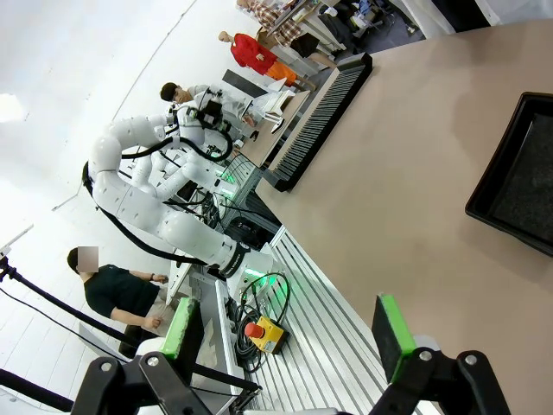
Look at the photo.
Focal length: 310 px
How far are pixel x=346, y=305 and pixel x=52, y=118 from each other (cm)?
571.1 centimetres
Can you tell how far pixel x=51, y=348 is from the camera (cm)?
212.9 centimetres
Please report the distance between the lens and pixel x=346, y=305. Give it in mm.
686 millimetres
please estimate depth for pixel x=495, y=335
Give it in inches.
9.5 inches
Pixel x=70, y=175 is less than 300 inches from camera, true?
yes
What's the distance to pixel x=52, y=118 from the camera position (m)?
4.215 metres
